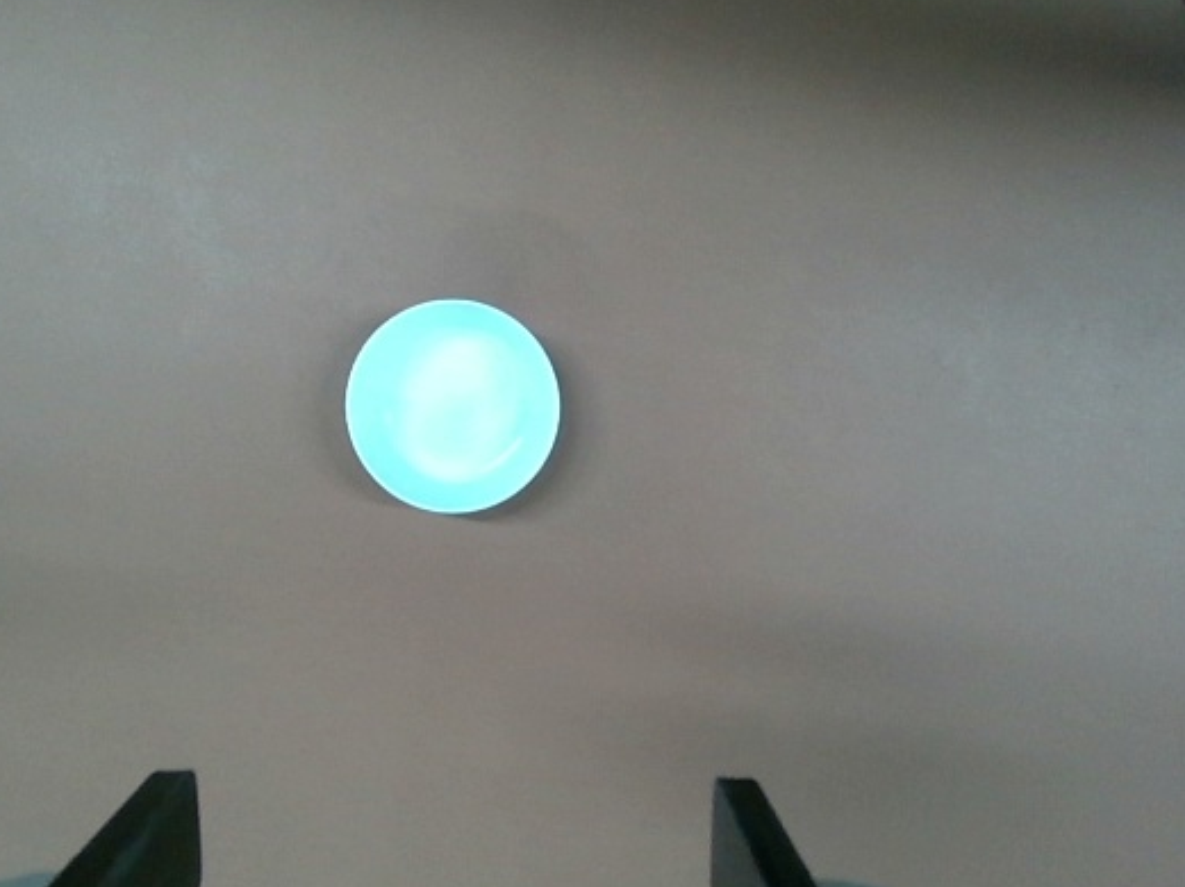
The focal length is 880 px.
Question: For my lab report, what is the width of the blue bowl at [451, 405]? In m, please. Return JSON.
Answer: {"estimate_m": 0.125}

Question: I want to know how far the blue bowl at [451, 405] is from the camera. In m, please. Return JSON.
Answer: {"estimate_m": 0.528}

